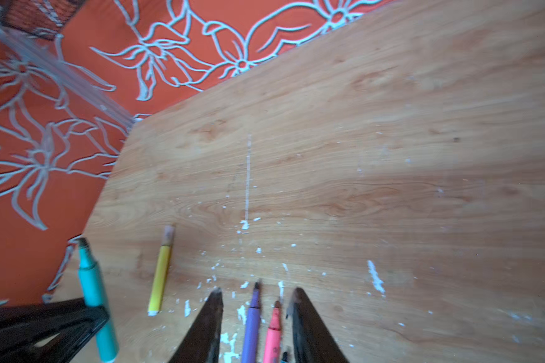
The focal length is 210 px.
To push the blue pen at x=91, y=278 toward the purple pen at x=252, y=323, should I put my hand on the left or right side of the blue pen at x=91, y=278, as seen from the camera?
Left.

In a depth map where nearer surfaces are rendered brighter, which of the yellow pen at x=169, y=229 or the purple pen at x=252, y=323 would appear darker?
The yellow pen.

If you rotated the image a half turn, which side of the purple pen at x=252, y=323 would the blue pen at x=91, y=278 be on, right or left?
Right.

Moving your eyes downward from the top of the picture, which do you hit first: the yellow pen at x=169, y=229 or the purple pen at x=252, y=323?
The yellow pen.

